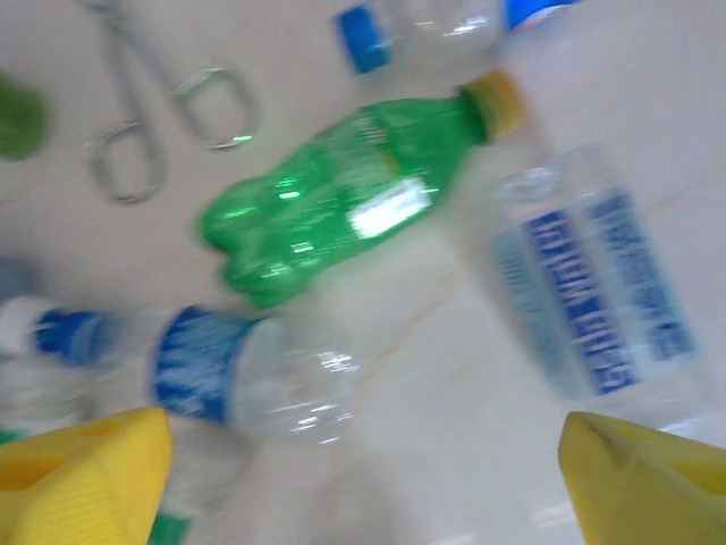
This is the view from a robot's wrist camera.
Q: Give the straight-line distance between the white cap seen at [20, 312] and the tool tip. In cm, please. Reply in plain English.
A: The white cap seen at [20, 312] sits 22.4 cm from the gripper's fingertips.
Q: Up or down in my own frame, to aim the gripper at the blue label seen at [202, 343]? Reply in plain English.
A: In the tool frame, pointing straight at the blue label seen at [202, 343] requires the gripper to move down.
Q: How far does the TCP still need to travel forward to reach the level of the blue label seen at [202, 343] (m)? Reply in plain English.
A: Counting only the direction the gripper points, the blue label seen at [202, 343] is ahead of the jaw tips by 0.098 m.
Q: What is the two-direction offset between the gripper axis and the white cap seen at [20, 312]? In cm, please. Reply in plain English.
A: The alignment correction needed for the white cap seen at [20, 312] in gripper coordinates is 17.9 cm to the left and 4.9 cm down.
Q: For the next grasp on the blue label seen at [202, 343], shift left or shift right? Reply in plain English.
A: To grasp the blue label seen at [202, 343], the jaws have to slide left.
